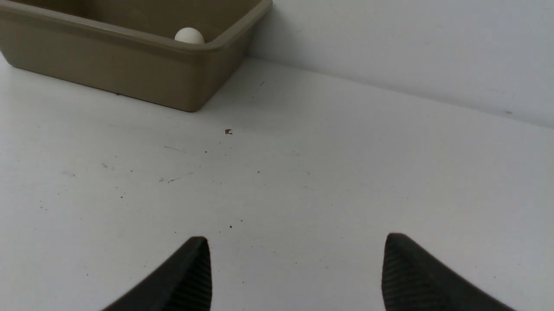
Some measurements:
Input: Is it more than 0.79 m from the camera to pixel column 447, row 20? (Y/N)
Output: N
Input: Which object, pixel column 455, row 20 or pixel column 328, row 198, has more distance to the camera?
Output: pixel column 455, row 20
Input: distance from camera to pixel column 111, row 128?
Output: 0.402 m
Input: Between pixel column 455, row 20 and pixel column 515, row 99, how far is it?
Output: 0.143 m
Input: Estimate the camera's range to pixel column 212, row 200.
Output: 0.342 m
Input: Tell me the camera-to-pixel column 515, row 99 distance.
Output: 0.544 m
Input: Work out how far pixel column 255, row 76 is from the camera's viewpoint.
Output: 0.543 m
